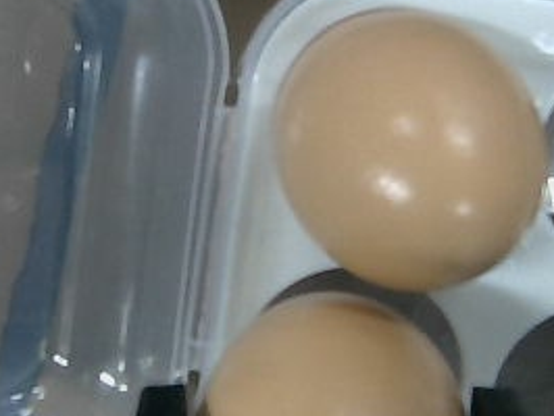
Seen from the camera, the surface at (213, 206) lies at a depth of 186 mm.
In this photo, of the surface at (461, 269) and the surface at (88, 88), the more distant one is the surface at (88, 88).
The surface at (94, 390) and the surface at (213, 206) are 65 mm apart.
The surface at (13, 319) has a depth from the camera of 222 mm.
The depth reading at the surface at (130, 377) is 223 mm.
